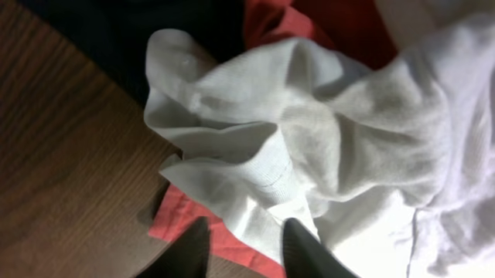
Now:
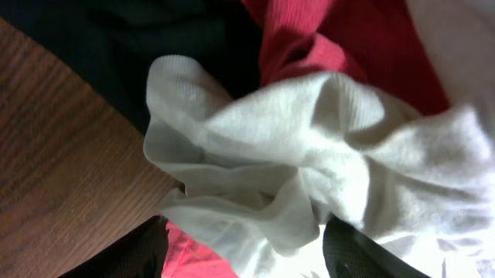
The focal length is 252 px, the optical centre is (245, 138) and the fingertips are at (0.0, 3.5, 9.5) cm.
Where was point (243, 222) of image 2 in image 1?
[234, 180]
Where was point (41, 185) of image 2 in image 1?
[50, 157]
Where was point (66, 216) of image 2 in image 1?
[74, 186]
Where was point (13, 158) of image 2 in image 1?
[24, 132]
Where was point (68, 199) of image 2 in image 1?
[75, 170]
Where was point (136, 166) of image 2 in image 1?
[137, 138]
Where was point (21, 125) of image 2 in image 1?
[29, 101]
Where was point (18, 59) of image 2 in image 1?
[25, 38]
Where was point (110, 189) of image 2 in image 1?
[113, 160]
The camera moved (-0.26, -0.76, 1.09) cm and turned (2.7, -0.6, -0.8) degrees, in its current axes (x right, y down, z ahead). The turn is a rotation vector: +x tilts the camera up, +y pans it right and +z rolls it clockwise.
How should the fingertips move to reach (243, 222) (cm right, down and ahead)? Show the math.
Match in image 1: (234, 180)
Lens distortion: small
Without the rotation = (234, 180) rotated by (-2.7, 0.6, 0.8) degrees = (236, 192)
Parallax in y = 192 - 222 = -30 px
Pixels from centre = 192 - 138 = 54 px
Depth = (focal length * move down - pixels from centre * move ahead) / parallax = (252 * (-0.76) - 54 * 1.09) / (-30) = (-191.52 - 58.86) / (-30) = -250.38 / (-30) = 8.3 cm
Right of the camera = (x - centre x) * depth / focal length = (243 - 245) * 8.3 / 252 = -0.1 cm
Down from the camera = (y - centre y) * depth / focal length = (222 - 138) * 8.3 / 252 = 2.8 cm
Offset = (right, down, depth) - fingertips = (-0.1, 2.8, 8.3) - (0.0, 3.5, 9.5) = (-0.1, -0.7, -1.2) cm
Would the fingertips close on that exact spot? maybe
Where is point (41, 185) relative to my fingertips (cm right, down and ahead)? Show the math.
Match in image 1: (50, 157)
Lens distortion: small
Without the rotation = (50, 157) rotated by (-2.7, 0.6, 0.8) degrees = (53, 166)
Parallax in y = 166 - 185 = -19 px
Pixels from centre = 166 - 138 = 28 px
Depth = (focal length * move down - pixels from centre * move ahead) / parallax = (252 * (-0.76) - 28 * 1.09) / (-19) = (-191.52 - 30.52) / (-19) = -222.04 / (-19) = 11.7 cm
Right of the camera = (x - centre x) * depth / focal length = (41 - 245) * 11.7 / 252 = -9.5 cm
Down from the camera = (y - centre y) * depth / focal length = (185 - 138) * 11.7 / 252 = 2.2 cm
Offset = (right, down, depth) - fingertips = (-9.5, 2.2, 11.7) - (0.0, 3.5, 9.5) = (-9.5, -1.3, 2.2) cm
Would the fingertips close on that exact spot? no
